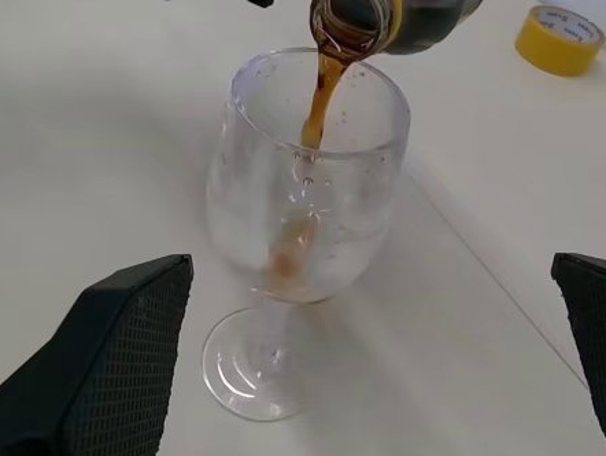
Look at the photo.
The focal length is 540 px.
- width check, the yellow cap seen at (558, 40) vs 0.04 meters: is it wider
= yes
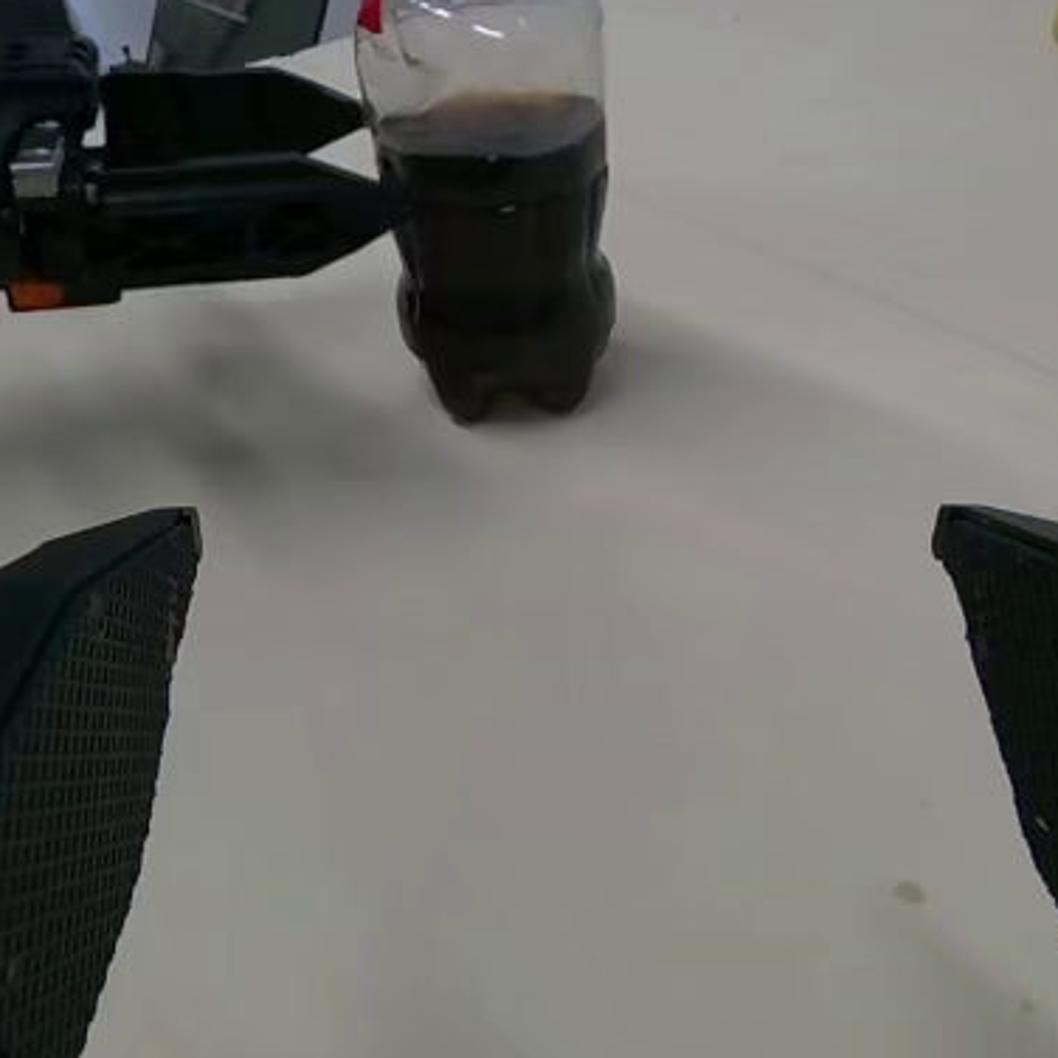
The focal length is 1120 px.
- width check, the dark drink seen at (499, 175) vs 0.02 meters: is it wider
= yes
